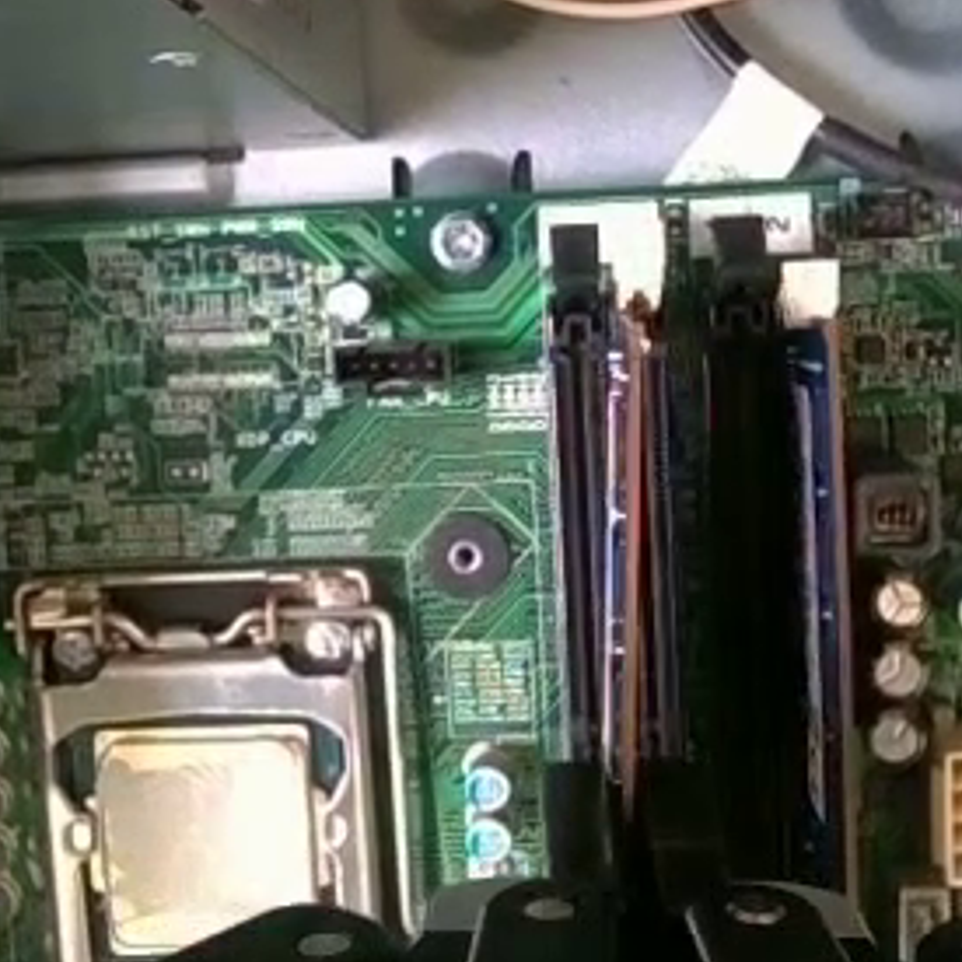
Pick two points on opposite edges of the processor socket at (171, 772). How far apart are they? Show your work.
True span ≈ 4.9 cm
Endpoints: (47, 789), (398, 743)
Span in the image = √((398 − 47)² + (789 − 743)²) = 354 px
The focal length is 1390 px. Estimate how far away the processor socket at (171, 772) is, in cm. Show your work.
Depth = focal length × true span ÷ span in the image = 1390 × 4.9 ÷ 354 = 19.2 cm
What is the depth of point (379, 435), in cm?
19.2
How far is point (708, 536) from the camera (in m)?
0.17
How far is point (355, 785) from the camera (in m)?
0.19
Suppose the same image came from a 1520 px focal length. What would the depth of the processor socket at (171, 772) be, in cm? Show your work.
Depth = focal length × true span ÷ span in the image = 1520 × 4.9 ÷ 354 = 21.0 cm
